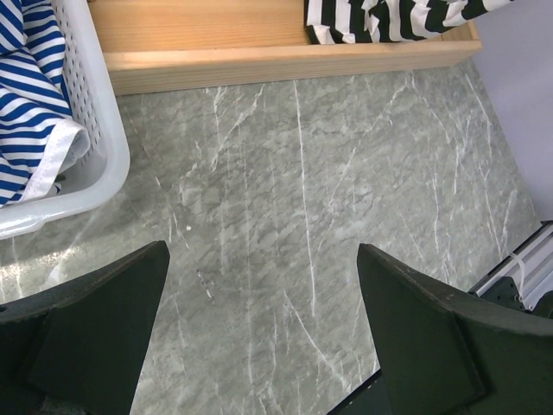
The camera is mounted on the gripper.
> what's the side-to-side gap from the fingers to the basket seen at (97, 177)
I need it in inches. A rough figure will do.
Something like 5 in left.
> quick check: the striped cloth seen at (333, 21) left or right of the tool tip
Right!
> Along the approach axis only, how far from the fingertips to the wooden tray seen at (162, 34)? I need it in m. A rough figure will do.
It's 0.29 m.
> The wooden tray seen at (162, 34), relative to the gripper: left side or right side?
Left.
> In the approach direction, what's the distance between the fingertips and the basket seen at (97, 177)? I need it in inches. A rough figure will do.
The basket seen at (97, 177) is 3 in ahead.
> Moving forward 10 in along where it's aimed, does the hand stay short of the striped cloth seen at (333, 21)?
yes
